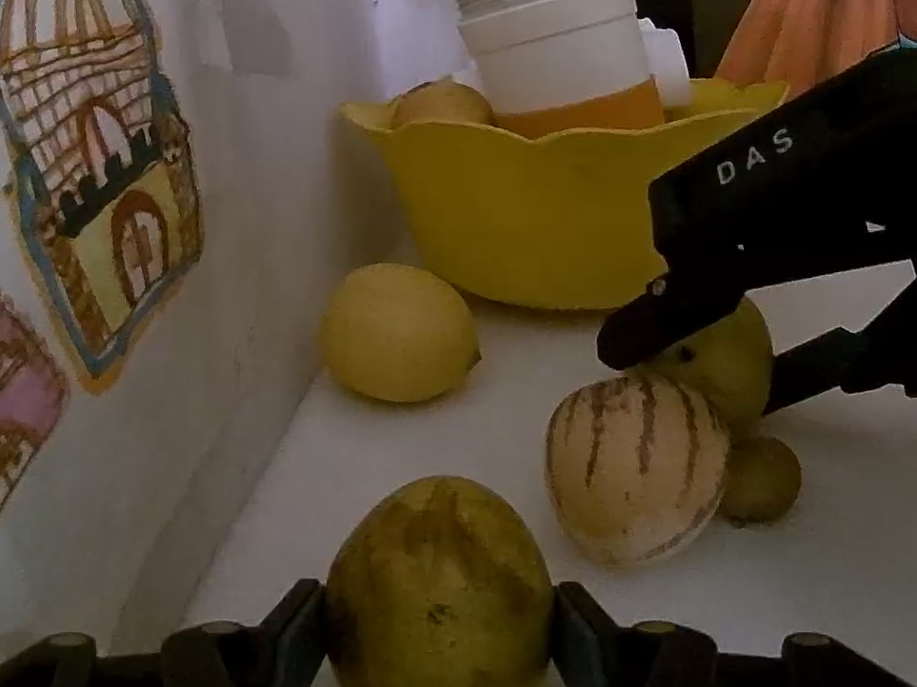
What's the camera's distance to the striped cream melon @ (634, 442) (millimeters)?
173 millimeters
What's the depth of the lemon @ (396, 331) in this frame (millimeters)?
252 millimeters
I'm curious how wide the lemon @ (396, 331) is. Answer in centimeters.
5.8 centimeters
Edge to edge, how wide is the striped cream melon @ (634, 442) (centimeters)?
5.1 centimeters
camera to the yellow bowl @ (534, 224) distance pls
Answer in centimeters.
27.6 centimeters
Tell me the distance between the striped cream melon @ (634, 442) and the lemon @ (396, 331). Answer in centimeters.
10.9 centimeters
